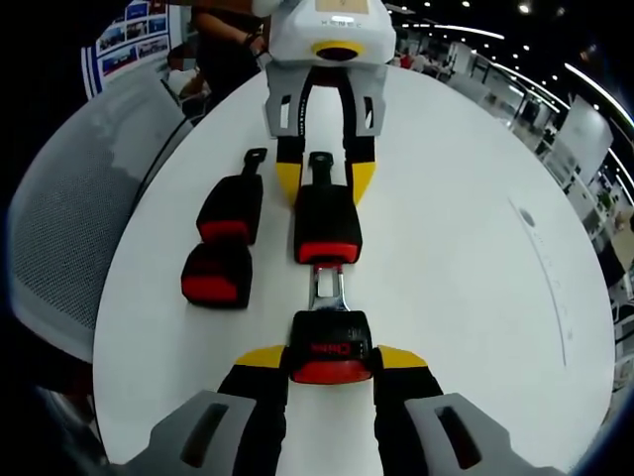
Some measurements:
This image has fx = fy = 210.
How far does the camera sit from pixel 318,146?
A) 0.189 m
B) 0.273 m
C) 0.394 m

B)

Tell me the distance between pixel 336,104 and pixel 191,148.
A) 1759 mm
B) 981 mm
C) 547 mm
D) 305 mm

D)

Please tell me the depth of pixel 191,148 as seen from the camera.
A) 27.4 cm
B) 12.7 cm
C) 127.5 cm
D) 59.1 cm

A)

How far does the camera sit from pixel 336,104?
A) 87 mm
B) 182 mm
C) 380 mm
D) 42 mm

C)

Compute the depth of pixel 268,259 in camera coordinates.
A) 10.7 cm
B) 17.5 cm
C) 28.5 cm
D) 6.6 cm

B)

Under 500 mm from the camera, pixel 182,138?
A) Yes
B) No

A)

